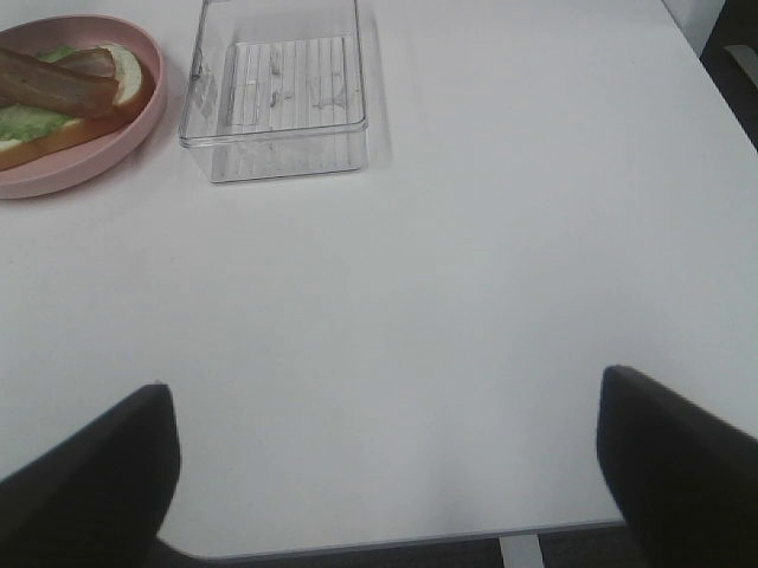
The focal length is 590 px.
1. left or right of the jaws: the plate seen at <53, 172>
Left.
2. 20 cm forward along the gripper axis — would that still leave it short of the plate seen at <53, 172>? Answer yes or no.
Yes.
